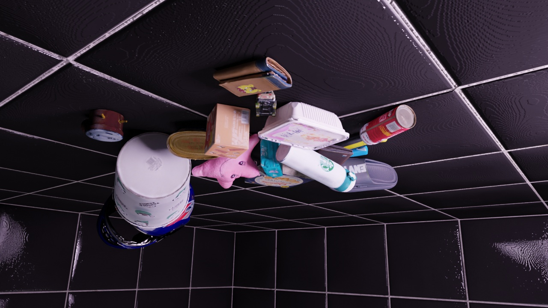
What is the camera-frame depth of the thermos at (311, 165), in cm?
100.8
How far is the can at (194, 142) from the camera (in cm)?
96.1
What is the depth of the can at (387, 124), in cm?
87.4
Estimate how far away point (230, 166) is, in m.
1.01
